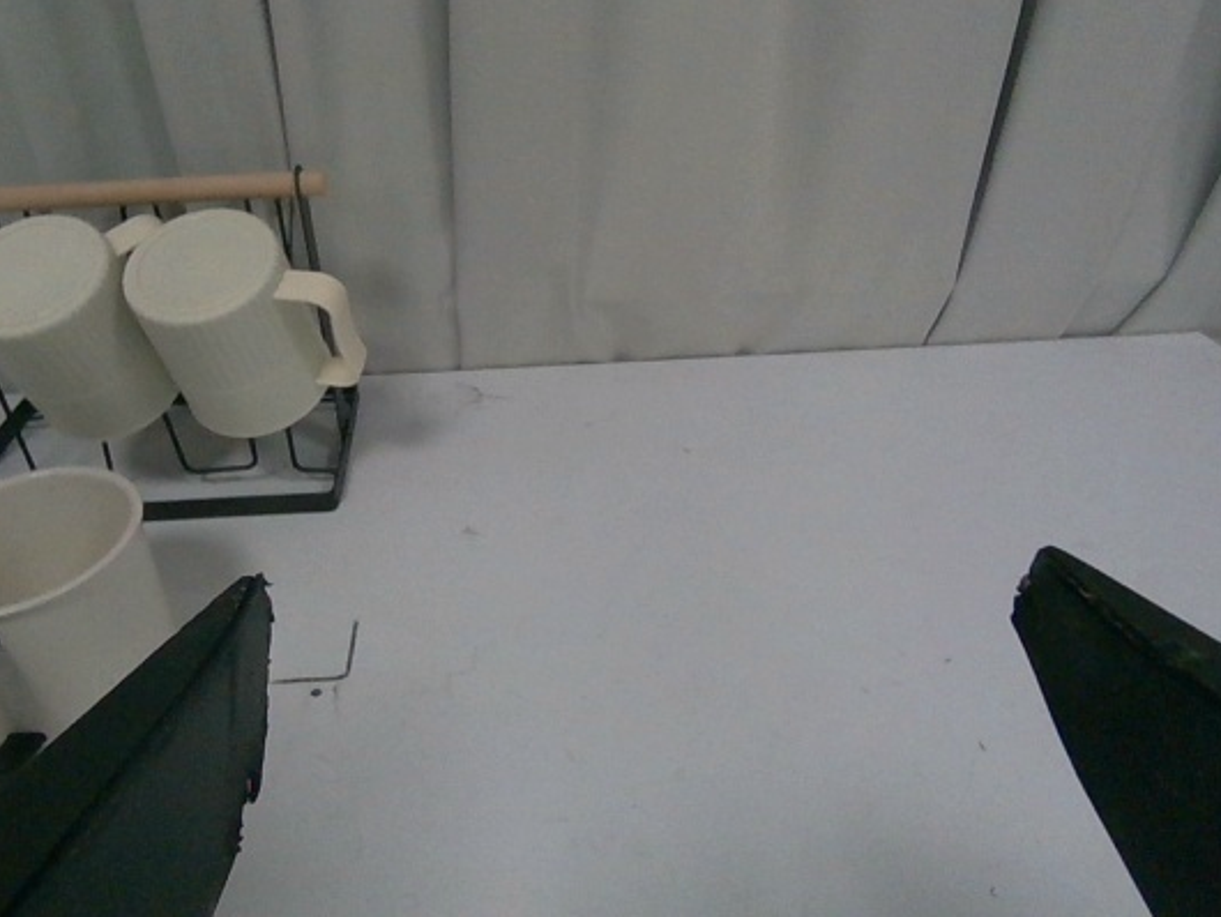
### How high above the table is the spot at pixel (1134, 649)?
It's 27 cm up.

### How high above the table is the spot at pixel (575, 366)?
It's 0 cm up.

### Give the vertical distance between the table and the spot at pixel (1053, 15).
Its height is 24 cm.

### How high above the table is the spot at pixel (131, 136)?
It's 18 cm up.

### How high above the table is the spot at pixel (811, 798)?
Its height is 0 cm.

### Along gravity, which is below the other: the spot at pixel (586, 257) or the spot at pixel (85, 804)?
It's the spot at pixel (586, 257).

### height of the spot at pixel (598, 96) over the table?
It's 20 cm up.

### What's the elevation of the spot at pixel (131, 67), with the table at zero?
Its height is 22 cm.

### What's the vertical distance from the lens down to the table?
It's 33 cm up.

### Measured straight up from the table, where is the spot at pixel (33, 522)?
Its height is 7 cm.

